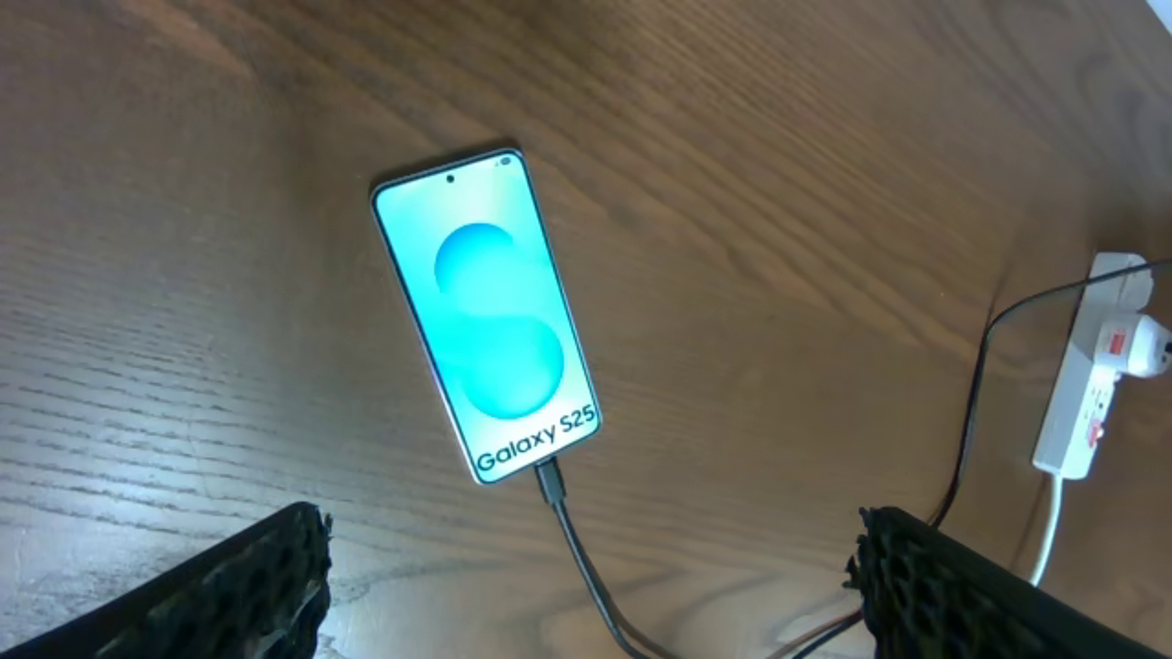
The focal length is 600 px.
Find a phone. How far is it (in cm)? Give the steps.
Position in the image: (458, 216)
Edge pixels: (442, 165), (534, 462)
Size in pixels = √((534 − 442)² + (462 − 165)²) = 311 px
Actual size ≈ 14.5 cm
Distance from the camera = focal length × actual size ÷ size in pixels = 600 × 14.5 ÷ 311 = 28.0 cm
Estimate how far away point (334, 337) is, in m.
0.249
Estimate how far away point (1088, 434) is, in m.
0.526
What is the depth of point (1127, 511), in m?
0.661
